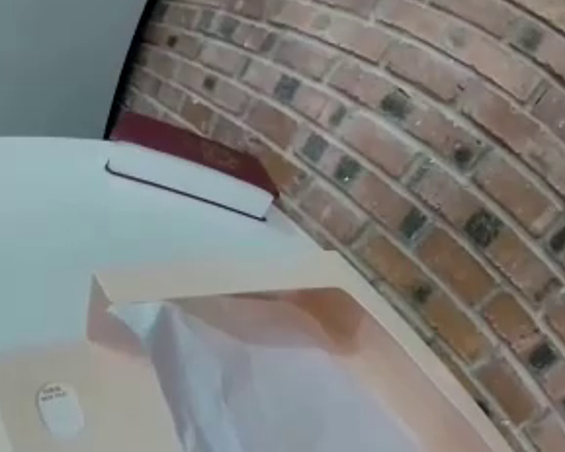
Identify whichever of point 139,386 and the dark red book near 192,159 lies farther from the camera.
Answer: The dark red book near 192,159 is farther.
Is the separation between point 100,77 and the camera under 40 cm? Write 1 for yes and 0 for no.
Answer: 0
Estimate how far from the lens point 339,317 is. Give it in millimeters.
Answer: Approximately 268 mm.
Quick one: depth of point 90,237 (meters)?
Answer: Maybe 0.244 m.
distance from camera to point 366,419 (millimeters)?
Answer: Roughly 205 mm from the viewpoint.
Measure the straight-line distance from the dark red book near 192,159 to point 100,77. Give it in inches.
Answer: Straight line: 21.1 in.
